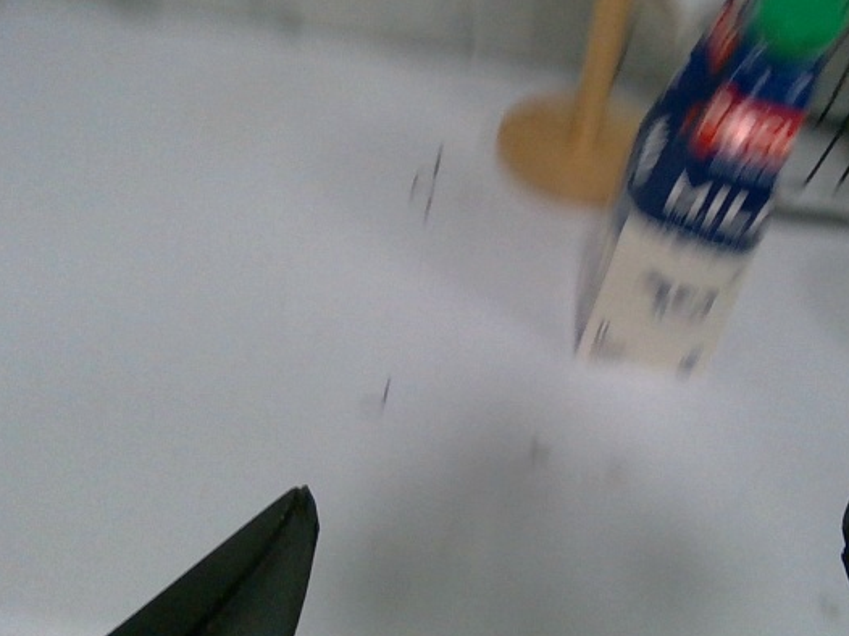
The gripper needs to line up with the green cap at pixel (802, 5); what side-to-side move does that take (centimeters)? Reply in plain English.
Centering the tool tip on the green cap at pixel (802, 5) calls for a sideways translation of 9.7 cm to the right.
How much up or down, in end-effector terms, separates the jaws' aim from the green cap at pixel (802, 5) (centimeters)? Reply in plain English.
Viewed through the wrist-mounted camera, the green cap at pixel (802, 5) is displaced vertically from the gripper's boresight by 6.4 cm up.
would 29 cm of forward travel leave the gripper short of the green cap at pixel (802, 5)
No.
